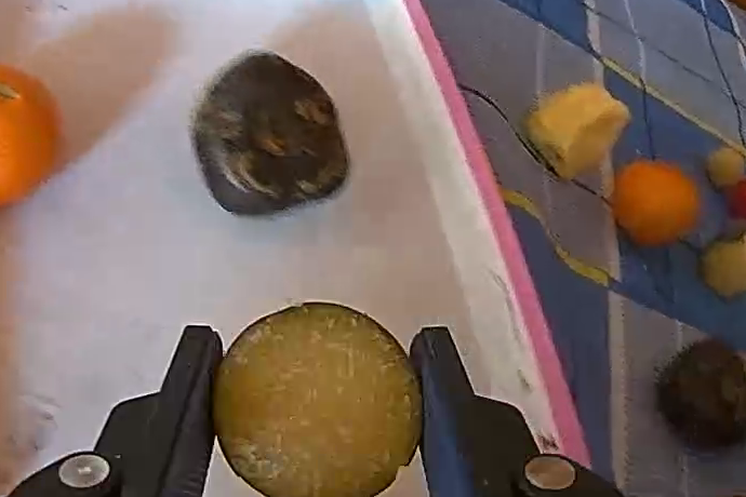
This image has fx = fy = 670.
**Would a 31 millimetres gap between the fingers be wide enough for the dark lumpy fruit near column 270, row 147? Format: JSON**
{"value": false}

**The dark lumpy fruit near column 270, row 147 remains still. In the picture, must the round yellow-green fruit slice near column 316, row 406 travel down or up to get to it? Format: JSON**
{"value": "up"}

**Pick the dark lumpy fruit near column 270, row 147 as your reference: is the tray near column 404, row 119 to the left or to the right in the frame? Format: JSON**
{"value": "right"}

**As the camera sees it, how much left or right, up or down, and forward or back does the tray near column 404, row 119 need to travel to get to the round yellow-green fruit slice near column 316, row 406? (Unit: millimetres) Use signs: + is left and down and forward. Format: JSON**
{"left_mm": 35, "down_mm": 56, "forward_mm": -158}

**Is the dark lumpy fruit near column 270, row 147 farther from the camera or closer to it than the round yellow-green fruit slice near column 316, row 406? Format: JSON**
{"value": "farther"}

